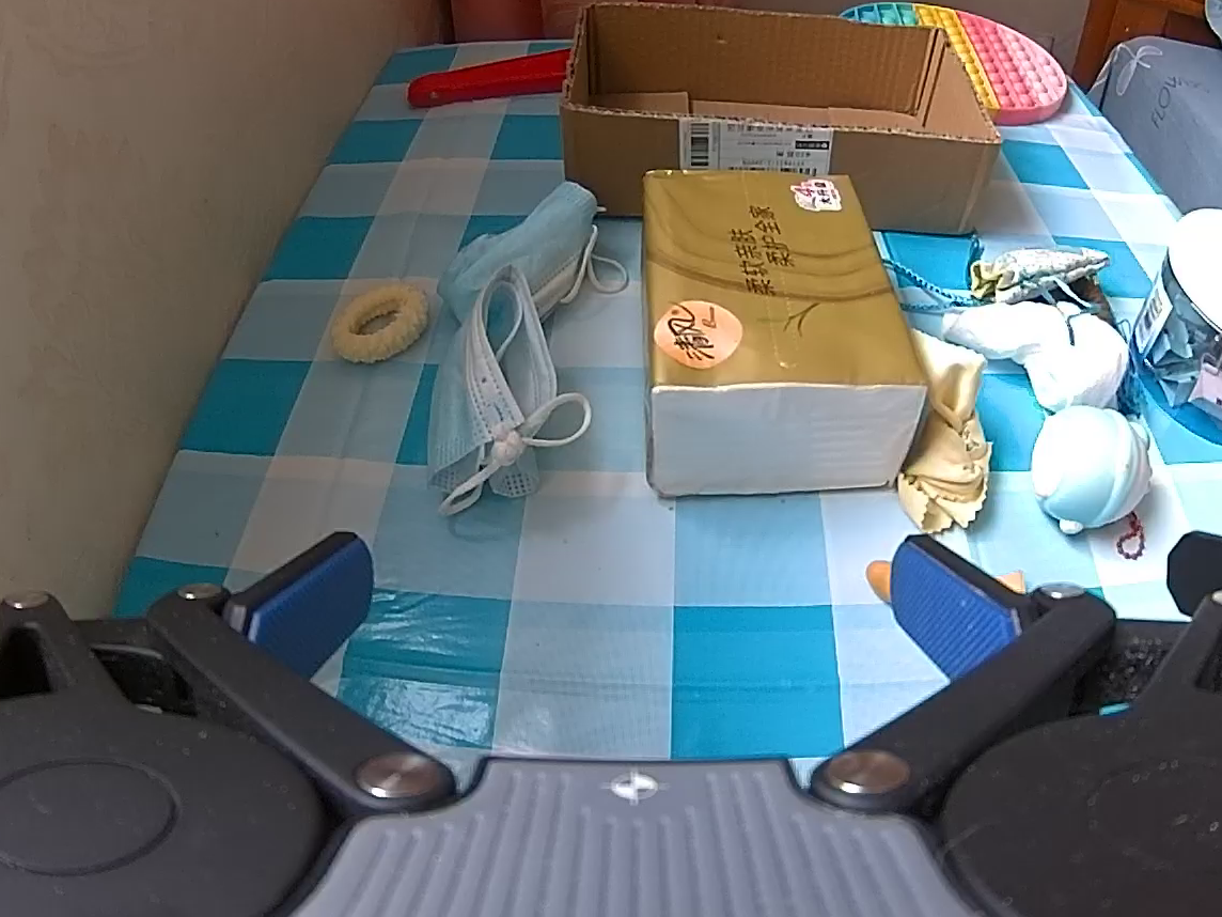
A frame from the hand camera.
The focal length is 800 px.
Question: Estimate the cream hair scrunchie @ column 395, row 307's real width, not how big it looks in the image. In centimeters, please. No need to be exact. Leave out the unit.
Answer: 5

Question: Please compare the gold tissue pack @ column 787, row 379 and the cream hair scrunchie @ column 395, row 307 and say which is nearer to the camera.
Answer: gold tissue pack

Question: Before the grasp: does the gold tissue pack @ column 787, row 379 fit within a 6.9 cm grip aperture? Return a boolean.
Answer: false

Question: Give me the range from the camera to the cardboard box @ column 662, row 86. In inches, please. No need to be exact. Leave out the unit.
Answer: 19

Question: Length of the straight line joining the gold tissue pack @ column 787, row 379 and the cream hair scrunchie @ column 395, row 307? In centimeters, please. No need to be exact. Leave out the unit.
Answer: 19

